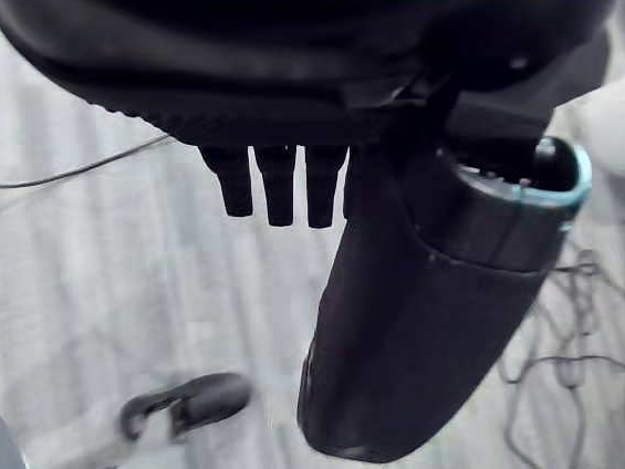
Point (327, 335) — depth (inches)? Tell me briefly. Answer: Point (327, 335) is at a depth of 3in.
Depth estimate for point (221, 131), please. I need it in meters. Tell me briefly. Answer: The distance between the lens and point (221, 131) is 0.07m.
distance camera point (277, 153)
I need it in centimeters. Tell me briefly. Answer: Point (277, 153) sits 11cm from the camera.
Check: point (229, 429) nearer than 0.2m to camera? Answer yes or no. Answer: no
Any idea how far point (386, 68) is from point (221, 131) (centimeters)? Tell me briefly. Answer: Straight-line distance, point (386, 68) to point (221, 131): 4cm.
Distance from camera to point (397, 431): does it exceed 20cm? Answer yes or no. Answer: no
